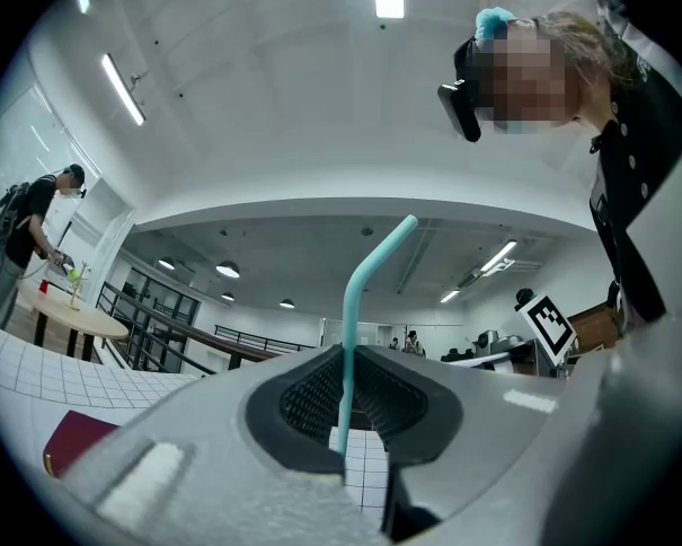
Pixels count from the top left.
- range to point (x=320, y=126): 182 cm.
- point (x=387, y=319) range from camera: 565 cm.
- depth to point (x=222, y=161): 199 cm.
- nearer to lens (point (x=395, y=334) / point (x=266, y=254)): Point (x=266, y=254).
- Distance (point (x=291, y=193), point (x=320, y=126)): 136 cm.
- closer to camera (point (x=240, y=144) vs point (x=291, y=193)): Point (x=291, y=193).
